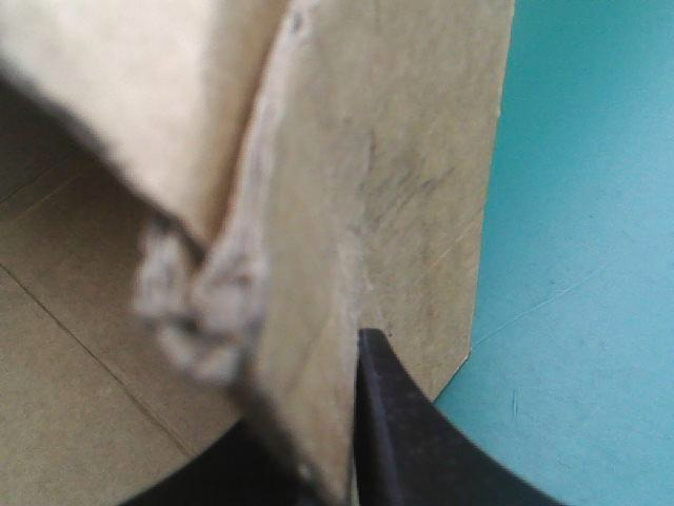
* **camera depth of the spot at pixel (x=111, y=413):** 0.232 metres
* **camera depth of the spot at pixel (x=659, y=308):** 0.207 metres
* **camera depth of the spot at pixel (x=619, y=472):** 0.181 metres
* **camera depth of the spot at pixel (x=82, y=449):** 0.226 metres
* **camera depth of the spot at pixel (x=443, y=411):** 0.204 metres
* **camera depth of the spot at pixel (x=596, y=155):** 0.251 metres
